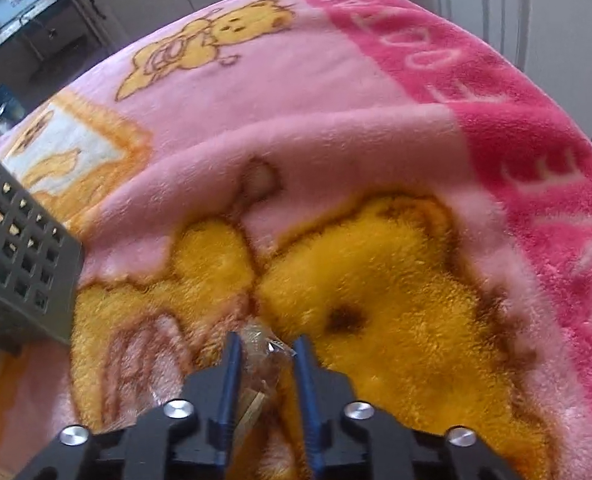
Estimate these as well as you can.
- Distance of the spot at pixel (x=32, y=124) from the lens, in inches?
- 15.5 inches.
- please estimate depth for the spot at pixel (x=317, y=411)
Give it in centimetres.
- 7.7 centimetres.
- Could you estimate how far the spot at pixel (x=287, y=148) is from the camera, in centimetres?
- 16.2 centimetres.
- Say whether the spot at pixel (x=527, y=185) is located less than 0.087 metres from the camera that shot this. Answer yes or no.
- No.
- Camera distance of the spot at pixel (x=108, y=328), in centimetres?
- 14.8 centimetres.
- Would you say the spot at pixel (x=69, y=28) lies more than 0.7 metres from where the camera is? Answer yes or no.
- Yes.
